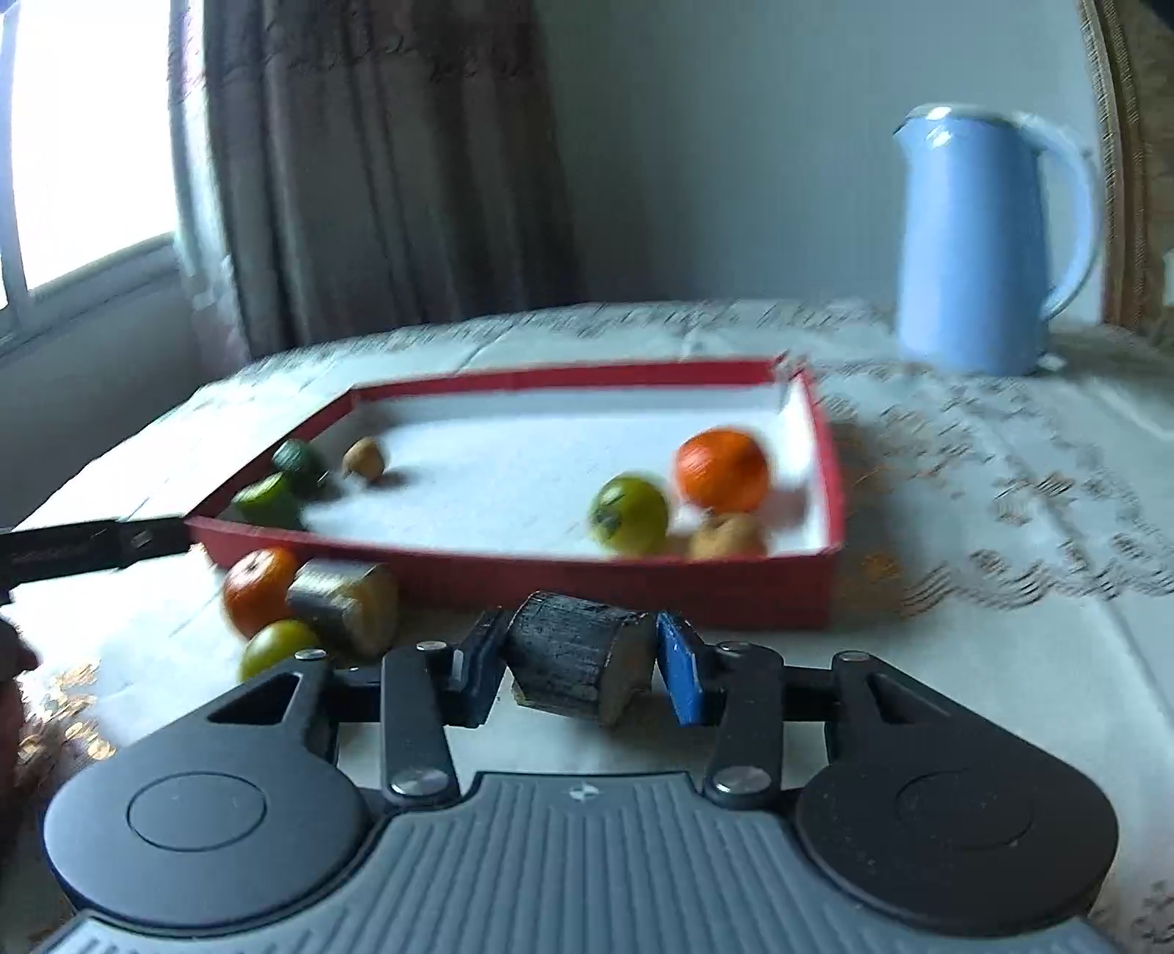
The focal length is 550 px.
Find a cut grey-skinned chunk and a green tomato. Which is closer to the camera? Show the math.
Cut grey-skinned chunk: at (344, 605), depth ≈ 17.9 cm
Green tomato: at (630, 514), depth ≈ 20.7 cm
Depths: 17.9 < 20.7
Answer: cut grey-skinned chunk
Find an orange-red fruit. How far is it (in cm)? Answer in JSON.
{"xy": [257, 591], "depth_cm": 18.6}
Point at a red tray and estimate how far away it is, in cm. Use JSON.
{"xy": [587, 579], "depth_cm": 17.8}
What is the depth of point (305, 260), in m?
0.79
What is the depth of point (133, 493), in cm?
37.5
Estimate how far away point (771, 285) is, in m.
1.07
